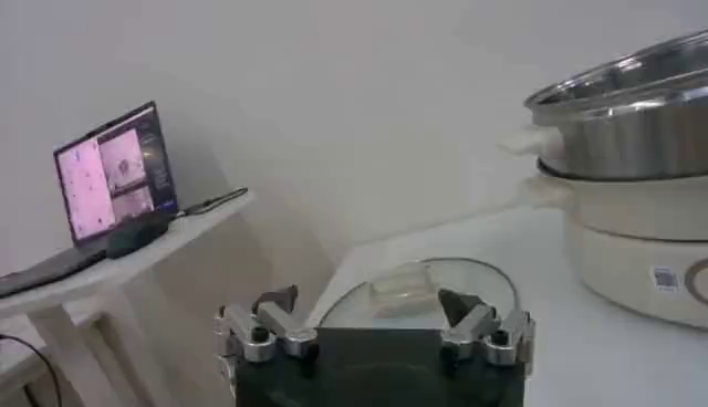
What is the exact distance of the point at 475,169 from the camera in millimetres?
731

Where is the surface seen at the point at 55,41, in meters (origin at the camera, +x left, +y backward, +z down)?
(0.755, -0.926, -0.415)

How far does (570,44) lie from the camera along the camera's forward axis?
0.61 metres

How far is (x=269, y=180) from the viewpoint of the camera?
0.88 meters

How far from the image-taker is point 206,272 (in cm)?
103.0

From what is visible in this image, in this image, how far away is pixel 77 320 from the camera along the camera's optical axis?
3.838 feet

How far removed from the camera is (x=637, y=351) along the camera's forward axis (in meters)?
0.33

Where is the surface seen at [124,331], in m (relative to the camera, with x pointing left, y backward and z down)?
(0.766, -1.222, 0.430)

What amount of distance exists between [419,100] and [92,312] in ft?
4.08

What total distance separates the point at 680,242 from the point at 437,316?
0.880 ft

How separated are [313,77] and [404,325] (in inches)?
20.94

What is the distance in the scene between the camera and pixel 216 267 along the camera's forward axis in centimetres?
101.3

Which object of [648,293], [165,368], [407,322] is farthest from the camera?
[165,368]

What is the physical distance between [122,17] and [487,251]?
0.96 metres

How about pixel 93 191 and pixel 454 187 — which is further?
pixel 93 191

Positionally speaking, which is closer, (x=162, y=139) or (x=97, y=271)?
(x=97, y=271)

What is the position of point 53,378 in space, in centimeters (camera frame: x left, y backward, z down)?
(90.4, -110.2, 53.0)

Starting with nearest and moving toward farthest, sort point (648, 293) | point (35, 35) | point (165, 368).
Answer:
point (648, 293)
point (35, 35)
point (165, 368)

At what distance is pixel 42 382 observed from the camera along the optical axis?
109.7 cm

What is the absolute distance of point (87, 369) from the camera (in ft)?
2.86

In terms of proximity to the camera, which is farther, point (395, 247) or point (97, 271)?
point (395, 247)

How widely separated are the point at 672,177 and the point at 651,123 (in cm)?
4.4

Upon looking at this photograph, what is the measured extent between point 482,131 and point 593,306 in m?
0.40
